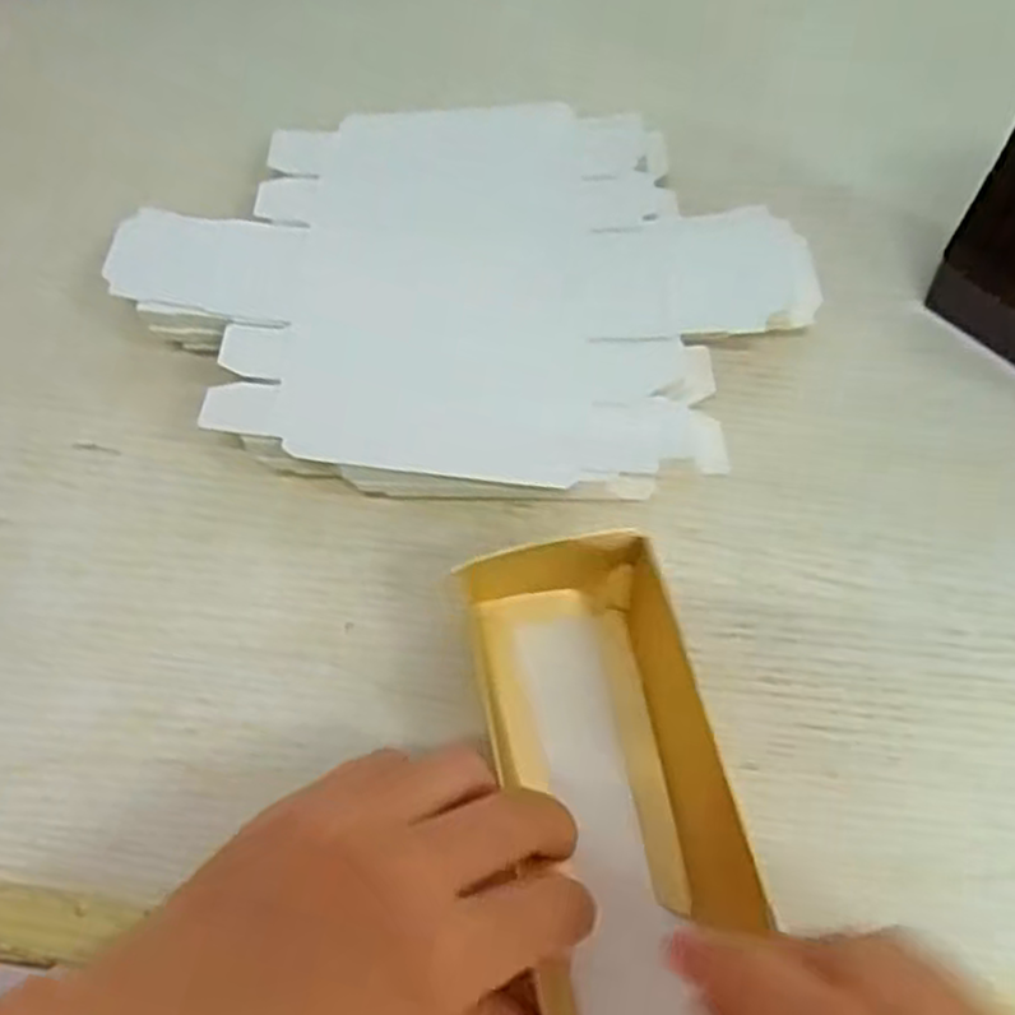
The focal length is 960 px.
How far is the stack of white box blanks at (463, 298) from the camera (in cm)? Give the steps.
Endpoints: (106, 289), (820, 307)
True size ≈ 28.1 cm
Apparent size = sqrt((820 - 106)^2 + (307 - 289)^2) = 714 px
Distance = focal length * true size / apparent size = 960 * 28.1 / 714 = 37.8 cm
